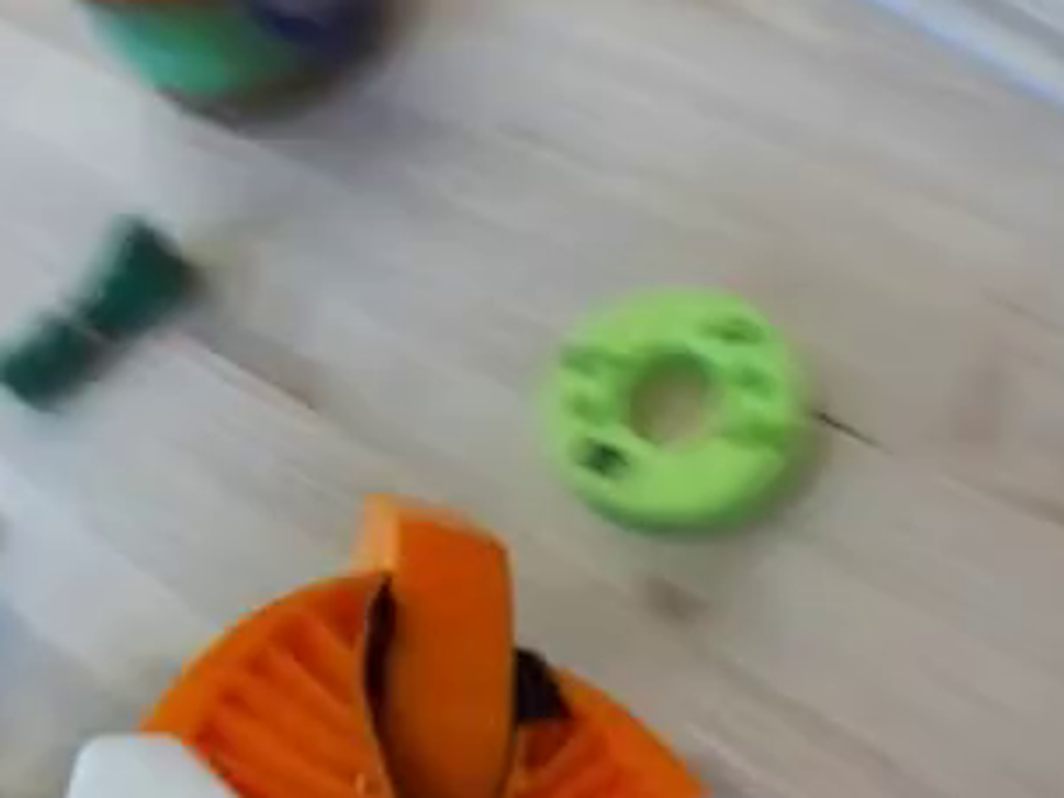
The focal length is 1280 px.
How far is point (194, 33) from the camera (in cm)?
51.5
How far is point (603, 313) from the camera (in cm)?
48.6
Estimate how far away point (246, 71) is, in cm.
53.9
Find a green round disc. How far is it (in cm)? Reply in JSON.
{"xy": [673, 341], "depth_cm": 45.0}
